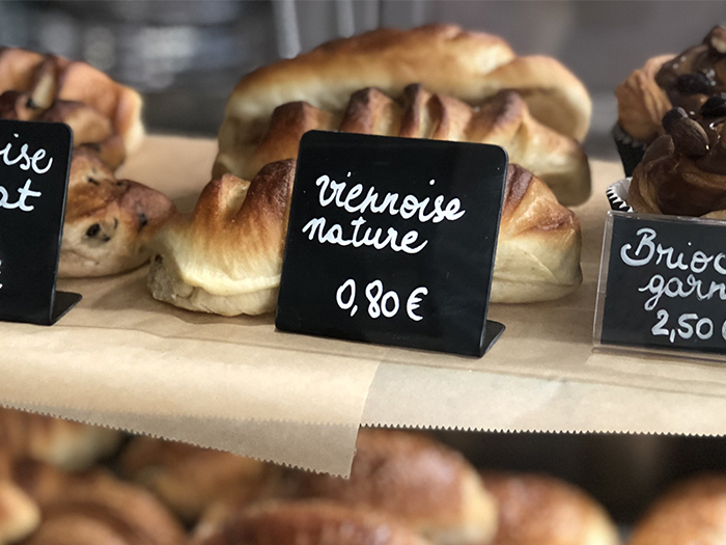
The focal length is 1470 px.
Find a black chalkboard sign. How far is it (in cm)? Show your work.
Location: (394, 242)
Opposite edges: (286, 253), (497, 229)
Span in the image = sqrt((497 - 286)^2 + (253 - 229)^2) = 212 px
Real span ≈ 6.9 cm
Depth = focal length * real span / span in the image = 1470 * 6.9 / 212 = 47.8 cm
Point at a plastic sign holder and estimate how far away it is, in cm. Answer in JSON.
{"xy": [704, 290], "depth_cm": 45.2}
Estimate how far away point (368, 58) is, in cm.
58.6
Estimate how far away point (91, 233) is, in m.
0.53
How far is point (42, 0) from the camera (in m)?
0.58
